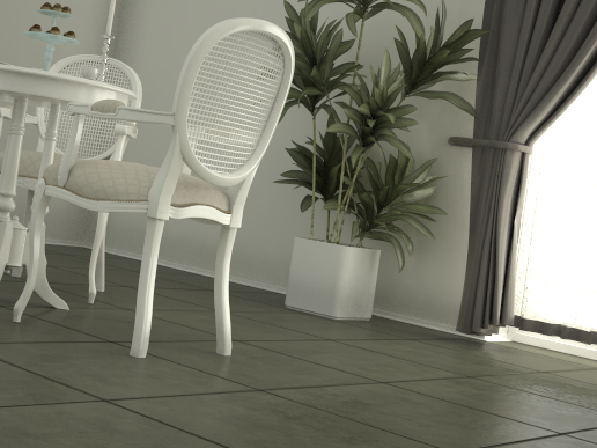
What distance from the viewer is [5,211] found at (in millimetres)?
3542

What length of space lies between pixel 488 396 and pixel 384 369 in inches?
14.6

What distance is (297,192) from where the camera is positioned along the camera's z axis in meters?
5.90

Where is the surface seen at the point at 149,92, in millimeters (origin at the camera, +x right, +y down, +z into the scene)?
(-985, -874, 6696)

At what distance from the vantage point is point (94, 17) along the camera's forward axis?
6756 millimetres

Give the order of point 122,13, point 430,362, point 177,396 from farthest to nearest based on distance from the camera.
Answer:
1. point 122,13
2. point 430,362
3. point 177,396

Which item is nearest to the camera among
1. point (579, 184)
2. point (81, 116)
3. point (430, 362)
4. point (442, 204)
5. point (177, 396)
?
point (177, 396)

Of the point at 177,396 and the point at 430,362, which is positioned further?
the point at 430,362

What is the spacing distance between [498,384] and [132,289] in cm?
183

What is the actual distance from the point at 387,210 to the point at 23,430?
3382mm

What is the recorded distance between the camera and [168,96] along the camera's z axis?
6.59 meters

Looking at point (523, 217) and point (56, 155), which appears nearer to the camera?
point (56, 155)

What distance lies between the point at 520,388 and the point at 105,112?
1.76 metres

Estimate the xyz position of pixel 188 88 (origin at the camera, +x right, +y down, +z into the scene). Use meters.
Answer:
(-0.32, -0.40, 2.98)

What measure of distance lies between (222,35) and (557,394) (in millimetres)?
1779

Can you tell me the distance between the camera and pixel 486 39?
5047mm

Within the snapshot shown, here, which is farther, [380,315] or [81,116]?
[380,315]

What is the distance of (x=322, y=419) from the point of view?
2617 millimetres

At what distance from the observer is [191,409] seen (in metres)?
2.47

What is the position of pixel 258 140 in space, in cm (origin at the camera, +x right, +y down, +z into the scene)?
(-13, -27, 332)

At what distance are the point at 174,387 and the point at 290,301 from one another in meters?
2.47

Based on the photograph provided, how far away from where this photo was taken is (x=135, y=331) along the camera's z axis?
120 inches

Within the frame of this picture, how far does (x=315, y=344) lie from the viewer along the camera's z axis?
3.99 meters
